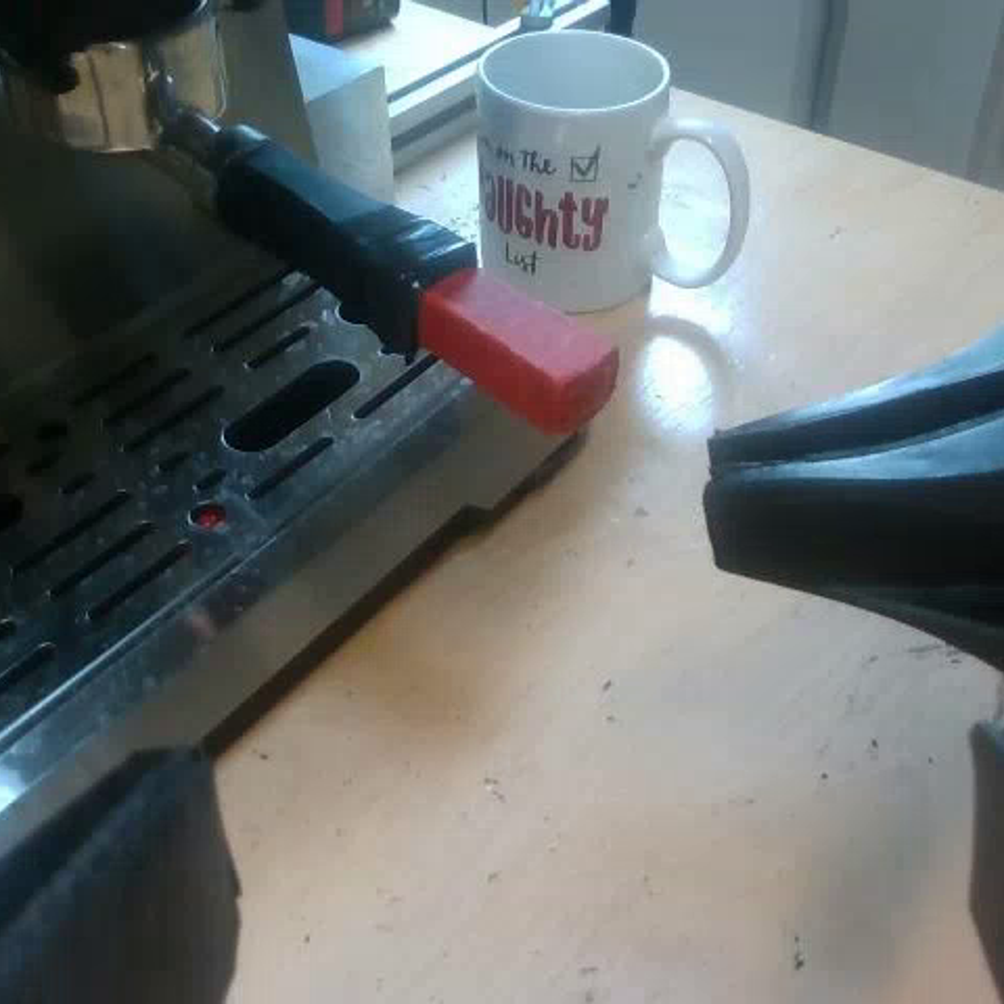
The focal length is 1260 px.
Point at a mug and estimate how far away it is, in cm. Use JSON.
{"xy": [576, 157], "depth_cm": 51.1}
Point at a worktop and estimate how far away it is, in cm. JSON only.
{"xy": [565, 714], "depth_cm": 40.1}
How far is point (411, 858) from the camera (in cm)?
36.2
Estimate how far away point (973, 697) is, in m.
0.410
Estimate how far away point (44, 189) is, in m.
0.404
